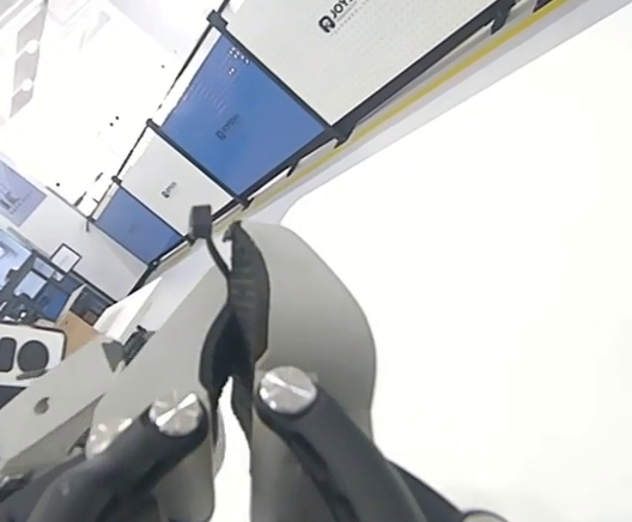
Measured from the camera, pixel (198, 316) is 10.9 centimeters away.
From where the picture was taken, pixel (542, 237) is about 33.1 centimeters away.
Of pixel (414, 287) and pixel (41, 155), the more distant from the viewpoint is pixel (41, 155).
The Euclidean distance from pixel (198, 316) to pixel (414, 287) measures 30.5 centimeters.
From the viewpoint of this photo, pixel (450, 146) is 50.5 centimeters away.
